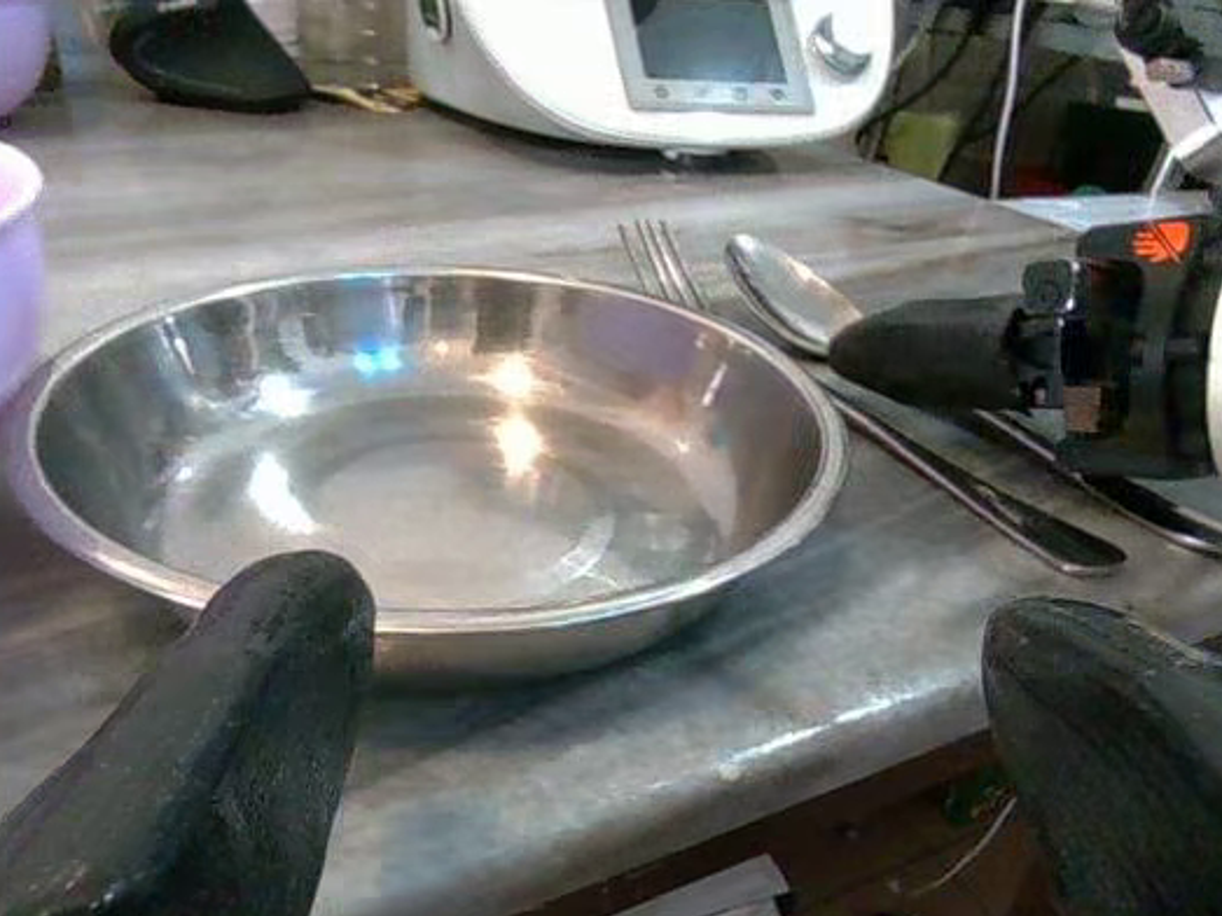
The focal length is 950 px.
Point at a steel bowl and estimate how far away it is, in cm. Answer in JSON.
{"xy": [431, 459], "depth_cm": 22.7}
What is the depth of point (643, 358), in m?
0.25
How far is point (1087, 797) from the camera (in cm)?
8.0
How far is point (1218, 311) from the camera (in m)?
0.19
